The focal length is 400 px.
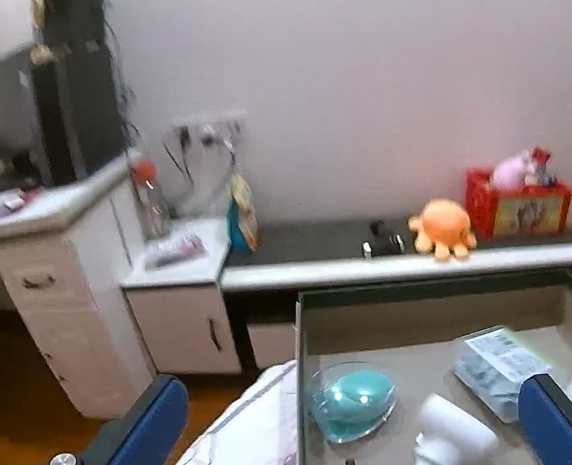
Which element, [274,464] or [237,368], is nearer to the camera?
[274,464]

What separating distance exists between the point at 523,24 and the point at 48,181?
1.550 m

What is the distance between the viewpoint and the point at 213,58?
3.830 feet

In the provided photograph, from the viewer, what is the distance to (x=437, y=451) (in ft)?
0.688

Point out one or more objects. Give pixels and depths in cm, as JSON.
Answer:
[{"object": "white bulb", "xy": [451, 449], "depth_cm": 20.7}, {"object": "grey tray", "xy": [428, 304], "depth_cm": 35.2}]

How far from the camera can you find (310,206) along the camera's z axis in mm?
1362

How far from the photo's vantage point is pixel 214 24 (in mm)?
1121

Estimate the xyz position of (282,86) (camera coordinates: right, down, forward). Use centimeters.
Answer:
(-2.2, -45.6, 119.8)

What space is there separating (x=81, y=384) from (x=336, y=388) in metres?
1.102

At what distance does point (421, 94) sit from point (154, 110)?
0.867 metres

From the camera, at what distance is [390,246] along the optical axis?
3.612ft

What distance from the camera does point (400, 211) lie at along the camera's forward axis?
1350 mm

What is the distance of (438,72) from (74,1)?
3.676 feet

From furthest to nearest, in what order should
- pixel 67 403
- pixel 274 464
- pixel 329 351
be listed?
pixel 67 403, pixel 329 351, pixel 274 464

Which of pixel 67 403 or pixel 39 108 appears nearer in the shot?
pixel 39 108

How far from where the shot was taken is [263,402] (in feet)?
1.043

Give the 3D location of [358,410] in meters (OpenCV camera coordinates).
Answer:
(0.050, 0.127, 0.263)

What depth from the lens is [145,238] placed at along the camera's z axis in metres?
1.281
